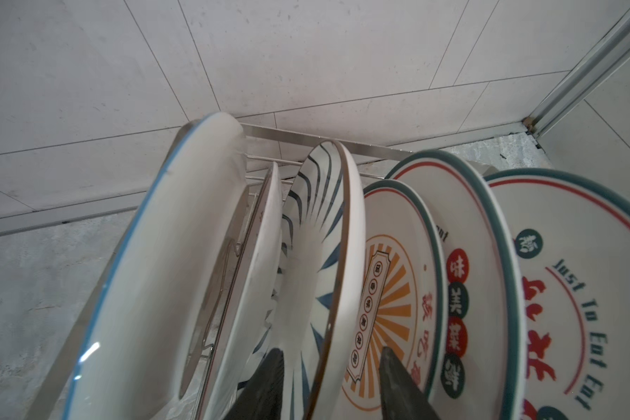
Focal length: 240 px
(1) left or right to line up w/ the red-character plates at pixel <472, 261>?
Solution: That's right.
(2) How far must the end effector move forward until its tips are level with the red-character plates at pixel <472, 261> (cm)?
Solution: The red-character plates at pixel <472, 261> is 3.0 cm ahead.
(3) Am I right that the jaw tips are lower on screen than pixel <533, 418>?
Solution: No.
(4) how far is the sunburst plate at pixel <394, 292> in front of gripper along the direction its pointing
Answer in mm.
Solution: The sunburst plate at pixel <394, 292>: 58 mm.
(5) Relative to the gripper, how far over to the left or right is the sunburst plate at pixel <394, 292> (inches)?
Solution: 1.8 in to the right, approximately.
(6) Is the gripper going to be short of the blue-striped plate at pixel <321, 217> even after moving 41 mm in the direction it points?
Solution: yes
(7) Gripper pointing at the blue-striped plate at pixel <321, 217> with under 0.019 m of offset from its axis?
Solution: no
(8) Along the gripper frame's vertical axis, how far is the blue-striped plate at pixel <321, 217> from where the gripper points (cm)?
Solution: The gripper's vertical error to the blue-striped plate at pixel <321, 217>, expressed in its own frame, is 3.3 cm up.
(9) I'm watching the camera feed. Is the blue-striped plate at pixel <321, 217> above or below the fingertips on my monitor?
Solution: In the picture, the blue-striped plate at pixel <321, 217> is above the fingertips.
